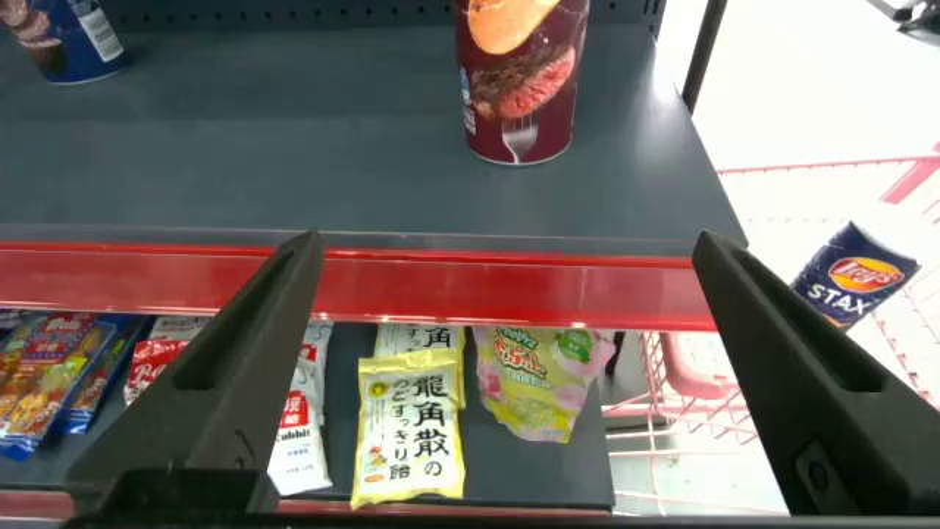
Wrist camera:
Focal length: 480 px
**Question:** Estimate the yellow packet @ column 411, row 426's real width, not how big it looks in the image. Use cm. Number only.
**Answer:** 11.7

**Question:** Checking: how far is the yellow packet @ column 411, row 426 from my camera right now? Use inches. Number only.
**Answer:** 22.5

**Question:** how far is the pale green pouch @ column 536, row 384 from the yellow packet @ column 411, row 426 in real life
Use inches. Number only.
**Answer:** 6.5

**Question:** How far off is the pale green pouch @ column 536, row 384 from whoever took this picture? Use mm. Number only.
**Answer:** 511

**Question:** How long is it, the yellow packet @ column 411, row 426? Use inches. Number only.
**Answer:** 6.9

